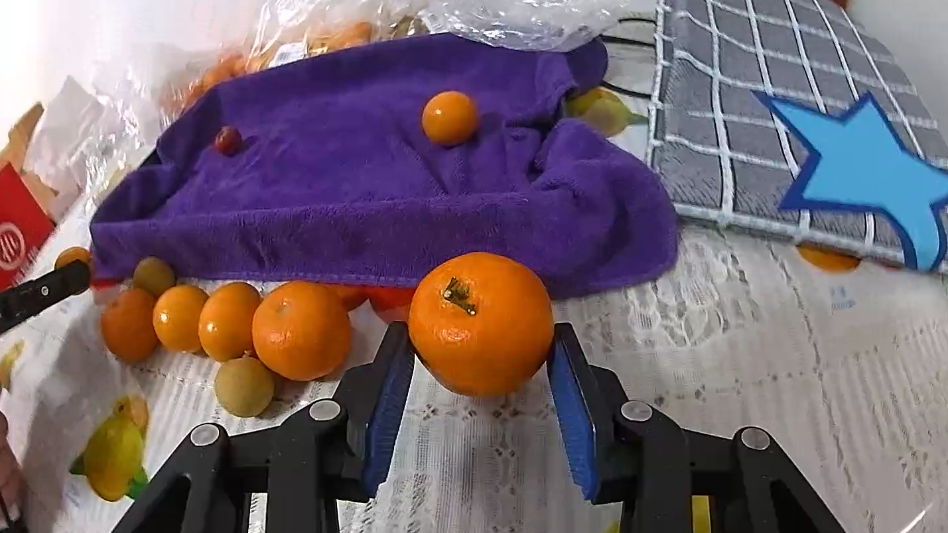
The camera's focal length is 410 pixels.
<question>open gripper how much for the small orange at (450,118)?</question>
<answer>3.2cm.</answer>
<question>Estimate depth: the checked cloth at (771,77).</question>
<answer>21.1cm.</answer>
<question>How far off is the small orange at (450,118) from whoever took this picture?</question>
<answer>21.8cm.</answer>
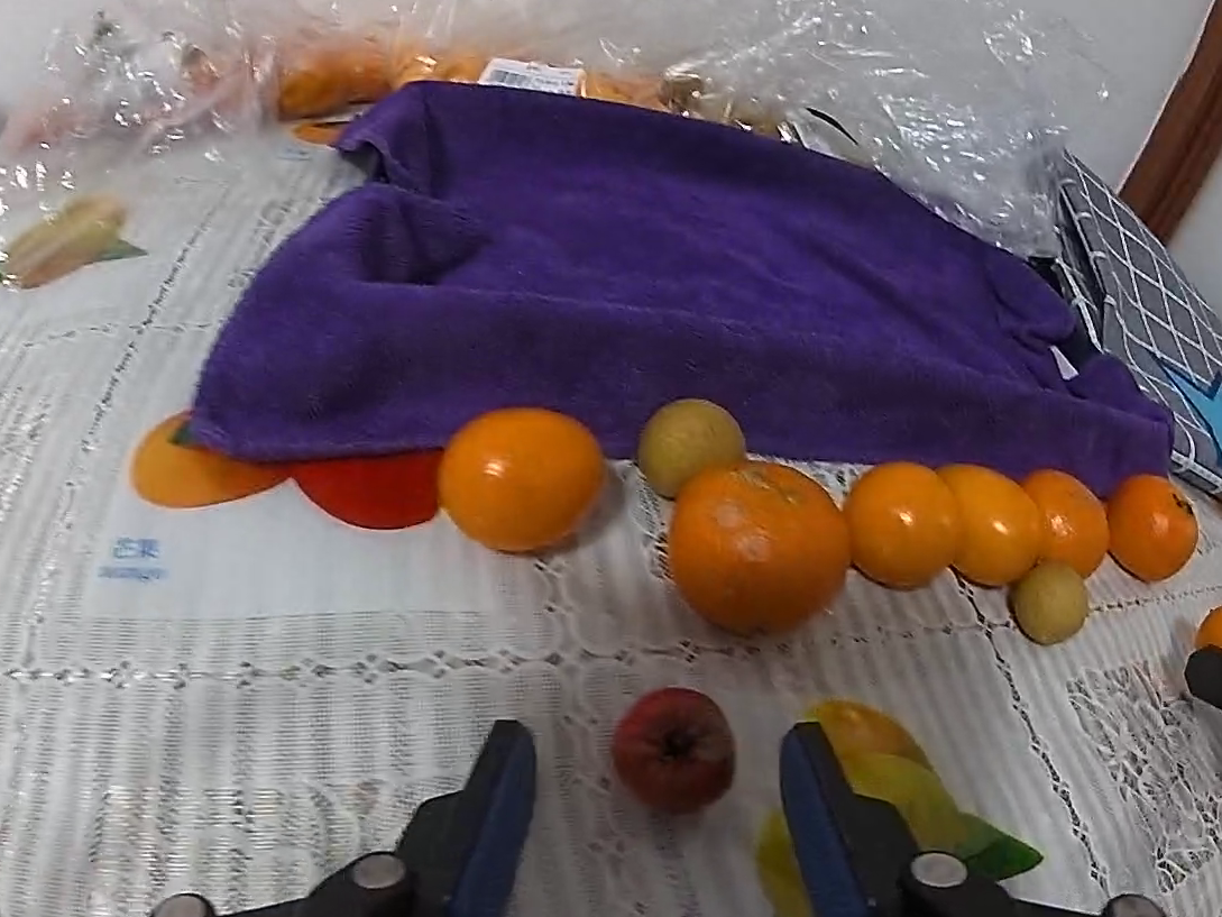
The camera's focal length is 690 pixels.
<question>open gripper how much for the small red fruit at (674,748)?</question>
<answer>2.3cm.</answer>
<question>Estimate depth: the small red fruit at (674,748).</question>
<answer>11.8cm.</answer>
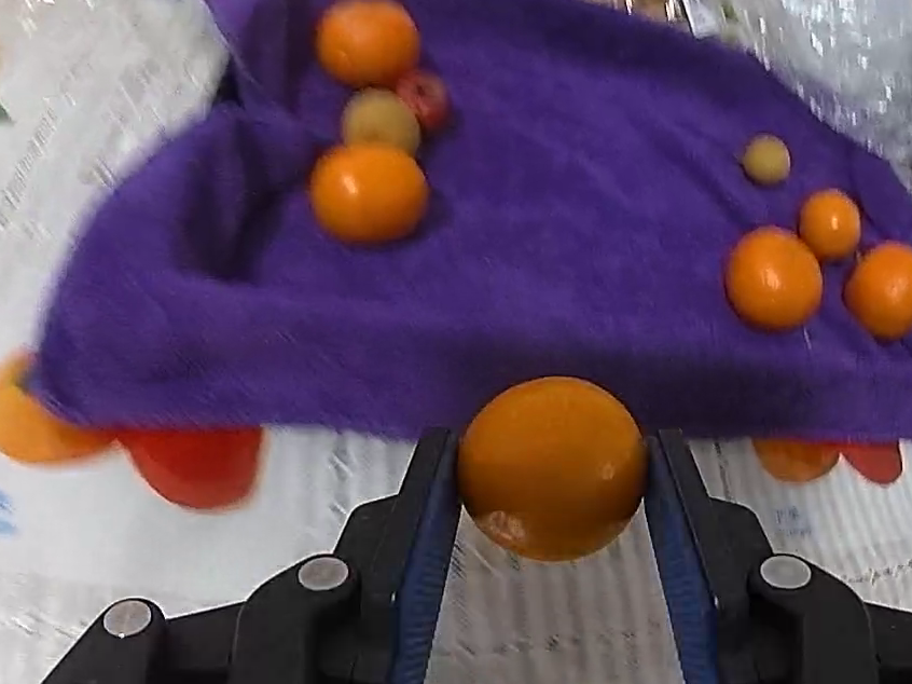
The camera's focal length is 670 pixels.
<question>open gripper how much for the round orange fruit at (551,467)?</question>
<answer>3.4cm.</answer>
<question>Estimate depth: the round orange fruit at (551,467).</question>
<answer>10.9cm.</answer>
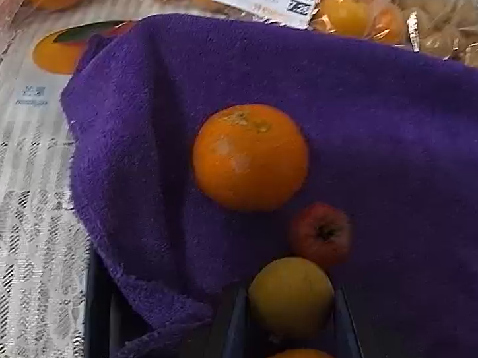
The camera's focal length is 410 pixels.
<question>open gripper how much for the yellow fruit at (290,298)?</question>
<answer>2.5cm.</answer>
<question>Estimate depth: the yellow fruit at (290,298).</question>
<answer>11.7cm.</answer>
